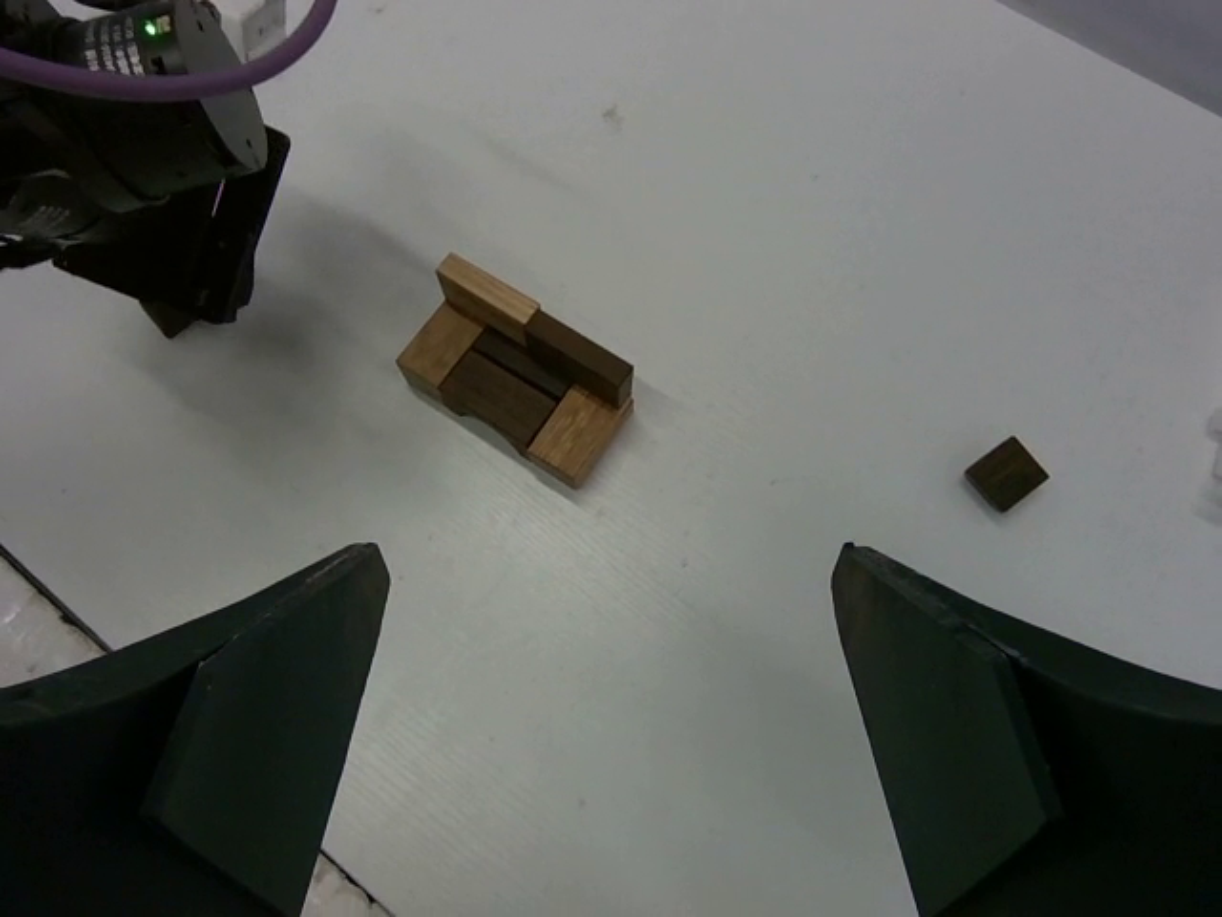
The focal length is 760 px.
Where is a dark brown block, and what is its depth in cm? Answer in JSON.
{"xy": [1007, 472], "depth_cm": 40.5}
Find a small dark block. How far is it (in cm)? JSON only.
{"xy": [482, 390], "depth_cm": 40.6}
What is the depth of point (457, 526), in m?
0.412
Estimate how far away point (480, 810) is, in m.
0.365
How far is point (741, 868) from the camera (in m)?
0.357
